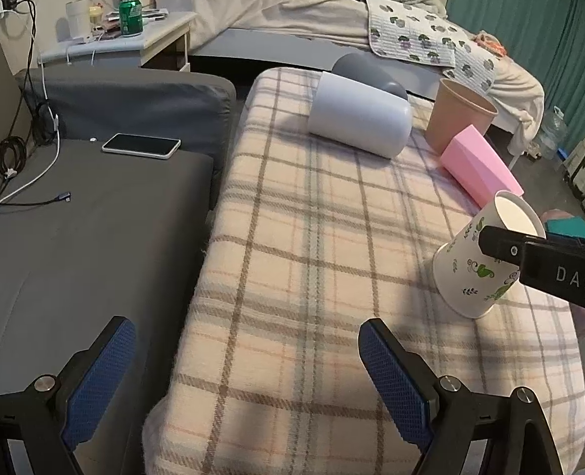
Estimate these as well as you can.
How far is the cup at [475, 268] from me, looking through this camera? approximately 18.7cm
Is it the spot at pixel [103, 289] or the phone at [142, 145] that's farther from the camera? the phone at [142, 145]
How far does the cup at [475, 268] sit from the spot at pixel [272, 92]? approximately 32.6cm
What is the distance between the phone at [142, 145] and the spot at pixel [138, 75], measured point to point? approximately 15.6cm
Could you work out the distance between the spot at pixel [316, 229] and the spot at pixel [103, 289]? approximately 31.7cm
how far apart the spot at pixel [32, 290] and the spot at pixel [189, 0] approximately 119.7cm
